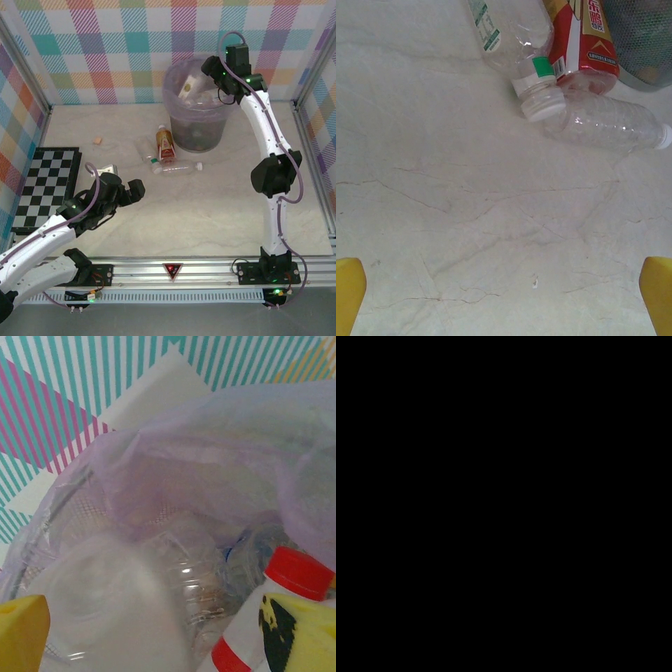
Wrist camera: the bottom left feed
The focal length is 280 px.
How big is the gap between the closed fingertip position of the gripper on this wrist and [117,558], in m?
0.111

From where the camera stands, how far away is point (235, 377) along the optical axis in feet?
0.781

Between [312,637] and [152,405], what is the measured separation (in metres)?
0.218

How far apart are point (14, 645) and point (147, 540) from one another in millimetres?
141

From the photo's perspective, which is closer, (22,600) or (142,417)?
(22,600)

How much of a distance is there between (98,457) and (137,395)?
3.82 inches

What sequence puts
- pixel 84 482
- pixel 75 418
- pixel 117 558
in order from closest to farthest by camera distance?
pixel 84 482, pixel 117 558, pixel 75 418

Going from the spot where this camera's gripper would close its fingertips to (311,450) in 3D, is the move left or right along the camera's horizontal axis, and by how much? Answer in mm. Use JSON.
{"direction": "right", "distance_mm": 50}

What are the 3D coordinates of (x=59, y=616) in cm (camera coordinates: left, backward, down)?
(7.8, -19.2, 8.1)

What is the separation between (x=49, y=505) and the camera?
0.601 ft

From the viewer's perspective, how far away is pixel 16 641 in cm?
7.0

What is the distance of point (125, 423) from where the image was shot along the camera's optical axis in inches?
9.91

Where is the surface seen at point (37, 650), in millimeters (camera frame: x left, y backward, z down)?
(41, -82, 46)

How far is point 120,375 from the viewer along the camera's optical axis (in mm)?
212

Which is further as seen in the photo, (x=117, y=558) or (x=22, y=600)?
(x=117, y=558)

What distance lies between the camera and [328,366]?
0.252 meters

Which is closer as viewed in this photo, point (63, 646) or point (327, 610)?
point (327, 610)

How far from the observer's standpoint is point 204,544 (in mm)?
218

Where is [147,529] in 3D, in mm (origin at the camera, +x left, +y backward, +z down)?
(16, -207, 19)

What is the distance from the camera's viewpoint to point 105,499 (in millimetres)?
181

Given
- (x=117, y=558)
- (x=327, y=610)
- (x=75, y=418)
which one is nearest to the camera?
(x=327, y=610)

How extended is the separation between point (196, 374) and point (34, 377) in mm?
126

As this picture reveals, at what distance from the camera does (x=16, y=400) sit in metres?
0.207

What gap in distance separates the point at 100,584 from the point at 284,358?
0.234 metres

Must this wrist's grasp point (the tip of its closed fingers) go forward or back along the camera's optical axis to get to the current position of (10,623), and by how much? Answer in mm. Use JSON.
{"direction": "back", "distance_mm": 25}

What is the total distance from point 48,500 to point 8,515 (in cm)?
19.0

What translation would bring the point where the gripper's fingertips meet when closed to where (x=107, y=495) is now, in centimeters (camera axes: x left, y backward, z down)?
(3.5, -8.5, -4.1)
